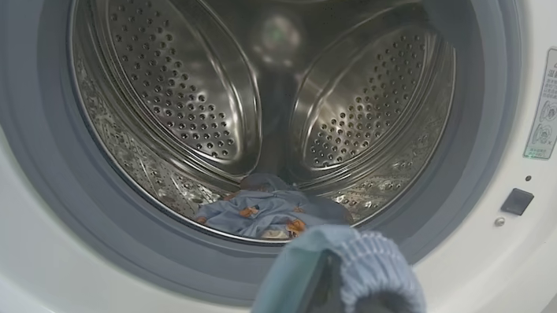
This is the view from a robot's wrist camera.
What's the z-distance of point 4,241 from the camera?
296mm

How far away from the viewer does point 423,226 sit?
297mm

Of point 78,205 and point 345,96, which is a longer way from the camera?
point 345,96

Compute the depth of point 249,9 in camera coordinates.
572mm

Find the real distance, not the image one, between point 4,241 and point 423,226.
305mm

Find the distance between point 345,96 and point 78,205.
439mm

